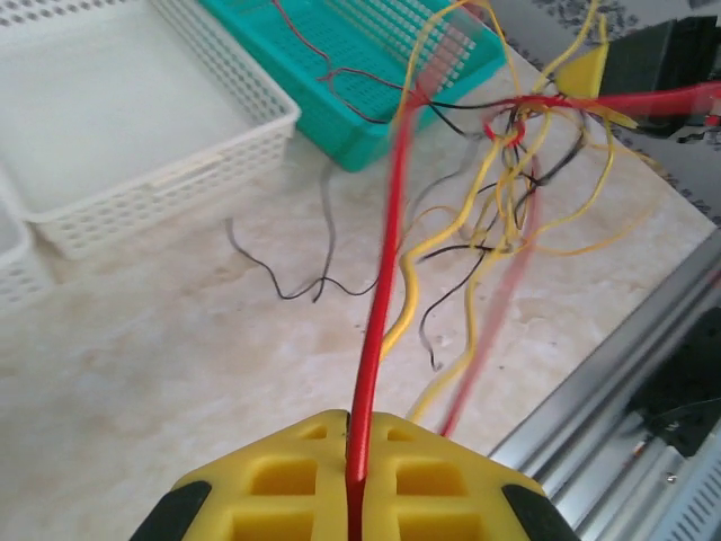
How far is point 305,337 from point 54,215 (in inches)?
8.72

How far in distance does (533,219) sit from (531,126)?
6.78 inches

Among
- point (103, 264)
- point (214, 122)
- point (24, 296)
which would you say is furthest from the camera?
point (214, 122)

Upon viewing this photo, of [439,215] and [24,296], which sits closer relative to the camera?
[24,296]

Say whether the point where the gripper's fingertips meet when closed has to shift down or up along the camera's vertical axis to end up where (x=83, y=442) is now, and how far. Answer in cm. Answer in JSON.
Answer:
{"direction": "down", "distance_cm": 9.3}

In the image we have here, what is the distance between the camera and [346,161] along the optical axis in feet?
1.629

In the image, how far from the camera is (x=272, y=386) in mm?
380

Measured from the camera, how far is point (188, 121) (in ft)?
1.642

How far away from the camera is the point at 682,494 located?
40.6cm

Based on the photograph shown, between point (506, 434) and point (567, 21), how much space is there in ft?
2.200

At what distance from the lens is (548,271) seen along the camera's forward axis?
50.7cm

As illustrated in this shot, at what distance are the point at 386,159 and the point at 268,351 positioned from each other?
28.0cm

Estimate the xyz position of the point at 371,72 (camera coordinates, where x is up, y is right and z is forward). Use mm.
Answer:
(277, 25, 607)

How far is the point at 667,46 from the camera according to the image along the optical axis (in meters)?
0.258

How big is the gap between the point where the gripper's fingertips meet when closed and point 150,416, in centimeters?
31.2

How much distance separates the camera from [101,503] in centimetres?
31.5

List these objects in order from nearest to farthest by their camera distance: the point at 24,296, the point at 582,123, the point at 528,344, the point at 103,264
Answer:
the point at 24,296
the point at 103,264
the point at 528,344
the point at 582,123

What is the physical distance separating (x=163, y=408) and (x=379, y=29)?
0.551 metres

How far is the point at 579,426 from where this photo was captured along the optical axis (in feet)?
1.383

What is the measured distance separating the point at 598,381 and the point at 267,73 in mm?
467

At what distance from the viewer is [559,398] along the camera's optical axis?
431 millimetres

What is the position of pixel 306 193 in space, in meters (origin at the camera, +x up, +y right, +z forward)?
(0.089, -0.051, 0.489)

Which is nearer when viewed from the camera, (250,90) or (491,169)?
(250,90)

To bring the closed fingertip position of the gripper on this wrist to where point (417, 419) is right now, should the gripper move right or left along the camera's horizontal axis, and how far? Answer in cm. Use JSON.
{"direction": "right", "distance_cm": 5.6}

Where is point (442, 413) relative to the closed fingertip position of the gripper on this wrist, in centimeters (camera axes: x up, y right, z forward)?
(-9.1, 8.0, 30.5)

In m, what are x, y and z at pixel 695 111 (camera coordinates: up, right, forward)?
(0.093, 0.196, 0.250)

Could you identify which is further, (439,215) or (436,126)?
(436,126)
